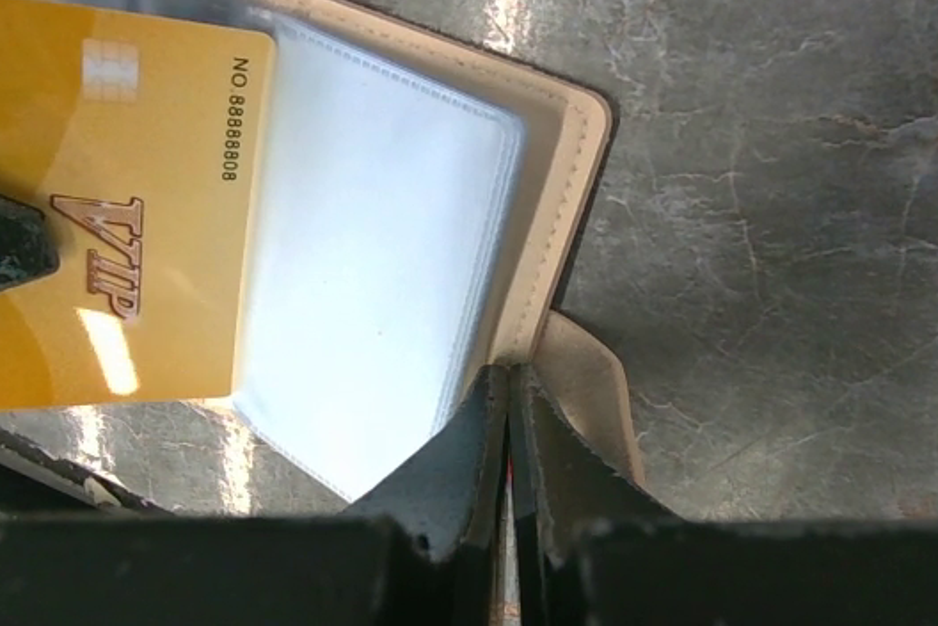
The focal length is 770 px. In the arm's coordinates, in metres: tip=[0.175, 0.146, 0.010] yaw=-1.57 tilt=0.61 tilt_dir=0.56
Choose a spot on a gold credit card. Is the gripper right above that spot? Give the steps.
Gold credit card: pixel (96, 200)
Where the gripper would land: (519, 369)
Error right in the picture: about -0.073 m
Error up in the picture: about 0.035 m
Picture right, in the arm's axes = (cos(yaw), sin(yaw)) = (cos(-1.57), sin(-1.57)) = (0.001, -1.000)
Picture up, in the arm's axes = (-sin(yaw), cos(yaw)) = (1.000, 0.001)
Move = error right * picture right + error up * picture up = -0.073 * (0.001, -1.000) + 0.035 * (1.000, 0.001) = (0.035, 0.073) m
Target = tip + move = (0.175, 0.146) + (0.035, 0.073) = (0.210, 0.219) m
Length of the move = sqrt(0.035^2 + 0.073^2) = 0.081 m
Lined up (within 0.02 m)? 0.081 >= 0.02, so no
